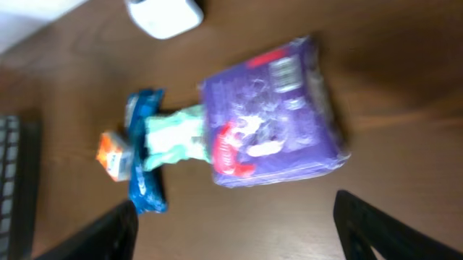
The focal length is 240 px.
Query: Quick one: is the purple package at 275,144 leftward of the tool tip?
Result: nope
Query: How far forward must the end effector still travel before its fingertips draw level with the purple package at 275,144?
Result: Around 4.7 in to go.
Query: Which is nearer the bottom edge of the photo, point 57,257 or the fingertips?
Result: Point 57,257 is nearer the bottom of the photo than the fingertips.
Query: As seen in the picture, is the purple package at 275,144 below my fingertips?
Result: Nope.
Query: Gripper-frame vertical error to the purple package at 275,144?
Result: Move 1.2 in down.
